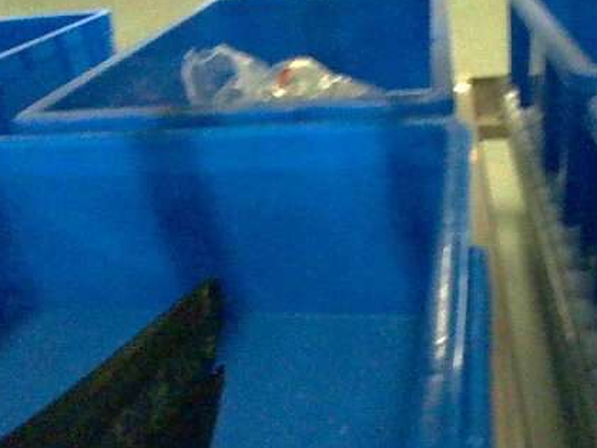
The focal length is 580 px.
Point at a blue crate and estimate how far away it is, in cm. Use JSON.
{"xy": [133, 96], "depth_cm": 60.9}
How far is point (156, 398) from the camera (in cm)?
7.4
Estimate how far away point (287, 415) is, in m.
0.375
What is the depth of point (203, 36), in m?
0.799
